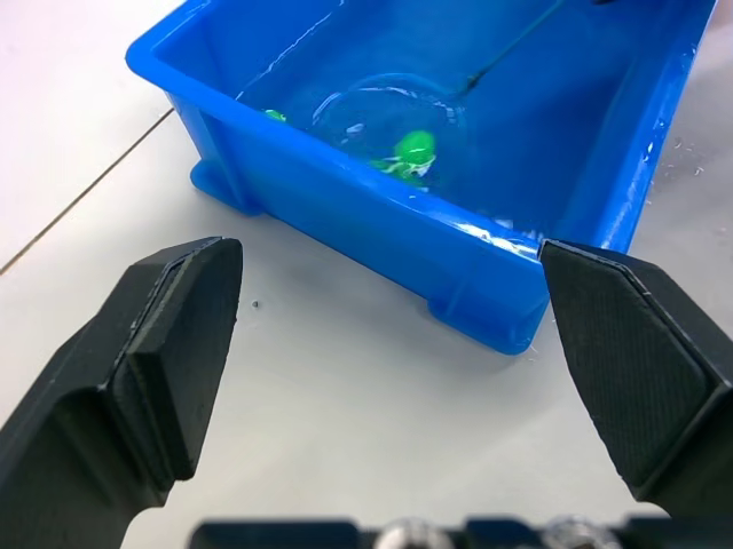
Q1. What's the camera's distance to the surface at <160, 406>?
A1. about 6.1 cm

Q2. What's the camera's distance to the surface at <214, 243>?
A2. about 8.5 cm

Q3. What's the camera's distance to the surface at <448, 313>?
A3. about 20.4 cm

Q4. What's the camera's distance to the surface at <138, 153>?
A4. about 26.7 cm

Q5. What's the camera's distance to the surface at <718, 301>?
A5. about 21.9 cm

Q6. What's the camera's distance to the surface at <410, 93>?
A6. about 26.4 cm

